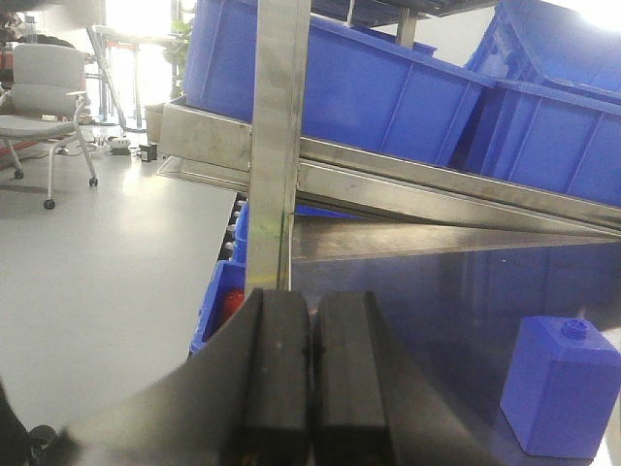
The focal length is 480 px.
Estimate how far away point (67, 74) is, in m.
2.67
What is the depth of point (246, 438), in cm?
7.1
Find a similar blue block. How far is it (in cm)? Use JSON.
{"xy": [564, 379], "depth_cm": 26.9}
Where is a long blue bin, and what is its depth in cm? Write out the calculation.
Position in the image: (544, 138)
Endpoints: (541, 187), (564, 91)
Apparent size = √((564 − 541)² + (187 − 91)²) = 99 px
Actual size ≈ 14.3 cm
Distance = focal length × actual size / apparent size = 480 × 14.3 / 99 = 69.3 cm
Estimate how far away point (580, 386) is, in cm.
26.9
